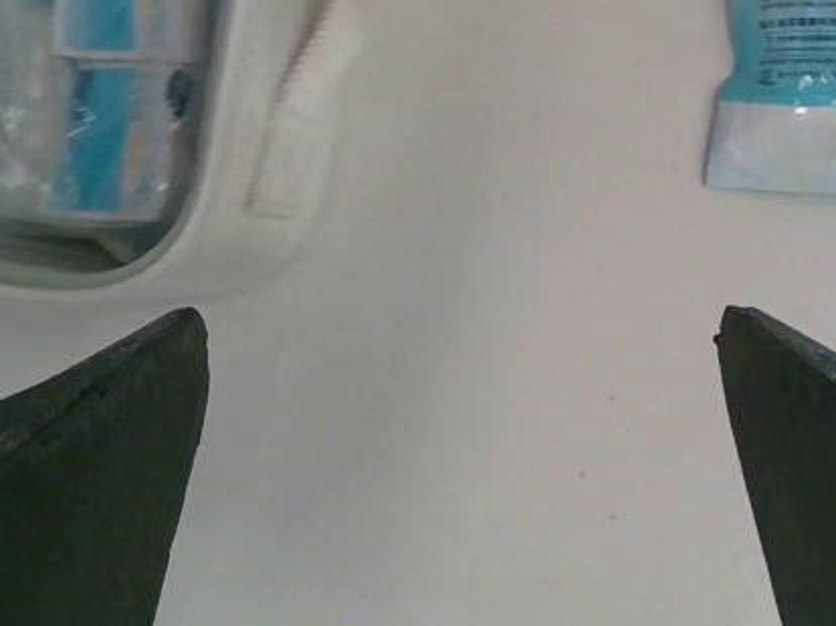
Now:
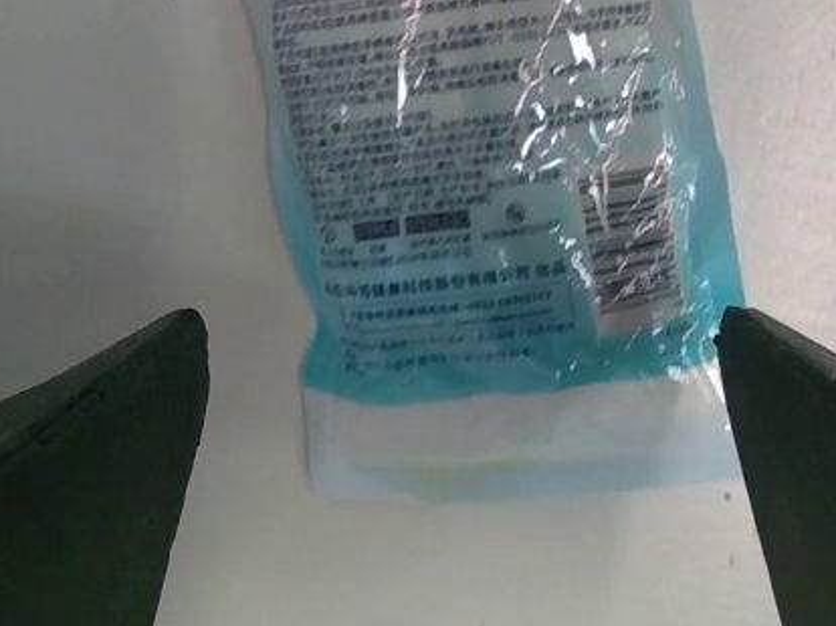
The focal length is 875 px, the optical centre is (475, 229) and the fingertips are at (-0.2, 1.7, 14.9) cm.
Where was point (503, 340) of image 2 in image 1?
out of view
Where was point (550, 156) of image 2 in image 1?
out of view
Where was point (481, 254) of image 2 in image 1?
out of view
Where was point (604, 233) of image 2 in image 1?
out of view
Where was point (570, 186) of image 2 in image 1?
out of view
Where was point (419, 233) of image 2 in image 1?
out of view
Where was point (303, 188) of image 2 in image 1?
out of view
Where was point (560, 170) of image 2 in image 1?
out of view
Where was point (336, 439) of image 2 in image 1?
[738, 134]
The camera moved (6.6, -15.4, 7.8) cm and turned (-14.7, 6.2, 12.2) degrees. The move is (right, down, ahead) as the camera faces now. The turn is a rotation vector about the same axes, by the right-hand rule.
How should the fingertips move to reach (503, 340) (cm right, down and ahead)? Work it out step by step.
Match in image 1: out of view, so can't triangulate
Depth ≈ 16.4 cm
Right of the camera = (x − centre x) × depth / focal length = (503 − 475) × 16.4 / 875 = 0.5 cm
Down from the camera = (y − centre y) × depth / focal length = (340 − 229) × 16.4 / 875 = 2.1 cm
Offset = (right, down, depth) − fingertips = (0.5, 2.1, 16.4) − (-0.2, 1.7, 14.9) = (0.7, 0.4, 1.5) cm
Is that point where the fingertips would close? maybe
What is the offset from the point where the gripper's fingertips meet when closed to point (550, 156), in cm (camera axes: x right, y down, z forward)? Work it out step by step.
Match in image 1: out of view, so can't triangulate
Depth ≈ 15.7 cm
Right of the camera = (x − centre x) × depth / focal length = (550 − 475) × 15.7 / 875 = 1.3 cm
Down from the camera = (y − centre y) × depth / focal length = (156 − 229) × 15.7 / 875 = -1.3 cm
Offset = (right, down, depth) − fingertips = (1.3, -1.3, 15.7) − (-0.2, 1.7, 14.9) = (1.5, -3.0, 0.8) cm
Is that point where the fingertips would close? no
